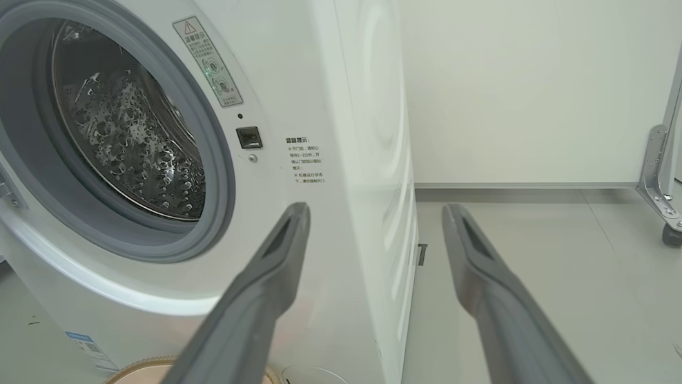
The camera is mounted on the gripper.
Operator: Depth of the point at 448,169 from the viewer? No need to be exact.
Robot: Its depth is about 0.85 metres.
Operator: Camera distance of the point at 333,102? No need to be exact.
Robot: It's about 0.25 metres away.
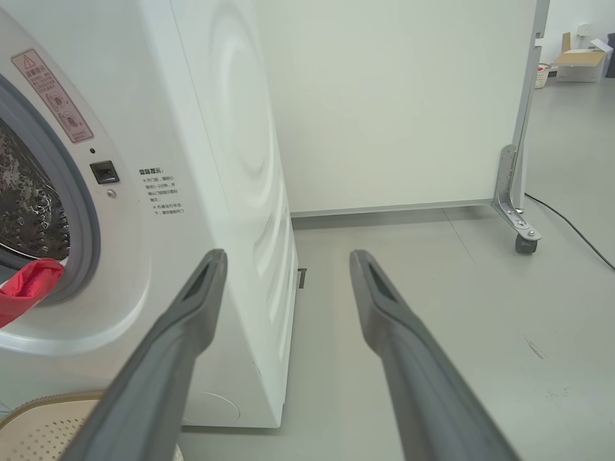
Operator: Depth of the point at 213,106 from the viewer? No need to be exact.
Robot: Its depth is about 0.29 metres.
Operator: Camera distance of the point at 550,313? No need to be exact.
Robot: It's about 0.60 metres away.
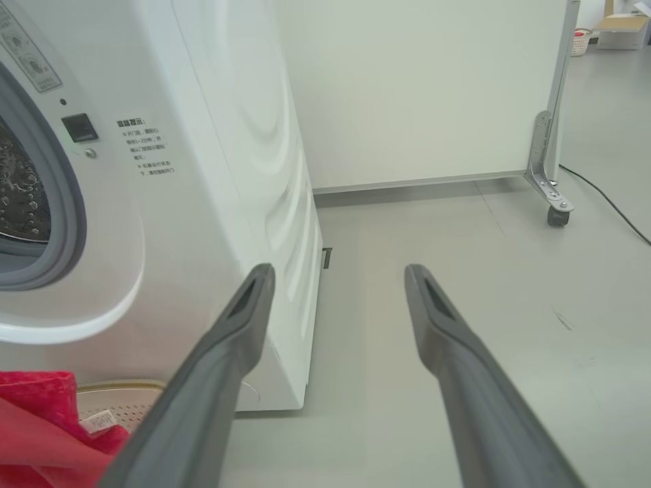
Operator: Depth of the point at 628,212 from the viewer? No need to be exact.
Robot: Its depth is about 0.73 metres.
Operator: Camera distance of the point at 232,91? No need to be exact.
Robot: It's about 0.32 metres away.
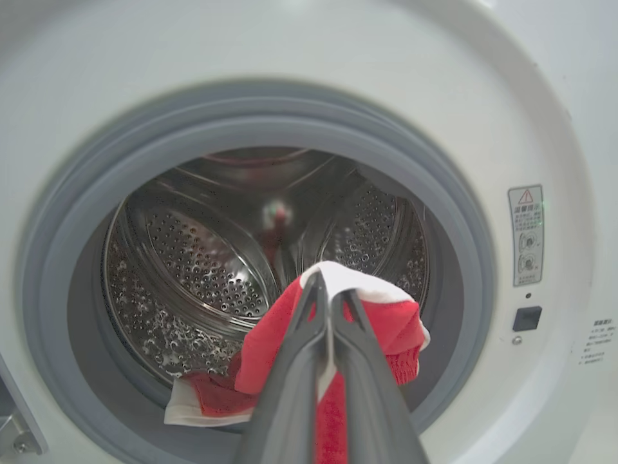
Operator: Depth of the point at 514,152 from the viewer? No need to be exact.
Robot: Its depth is about 0.16 metres.
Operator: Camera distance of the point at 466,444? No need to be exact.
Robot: It's about 0.23 metres away.
